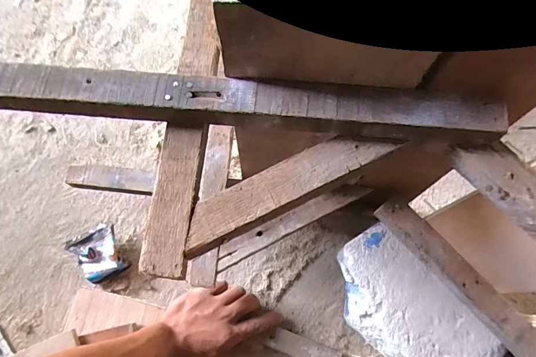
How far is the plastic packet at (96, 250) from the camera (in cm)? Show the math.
Edges: (66, 250), (114, 225)
True size ≈ 7.7 cm
Apparent size = √((114 - 66)² + (250 - 225)²) = 54 px
Focal length ≈ 350 px
Depth = focal length × true size / apparent size = 350 × 7.7 / 54 = 49.9 cm
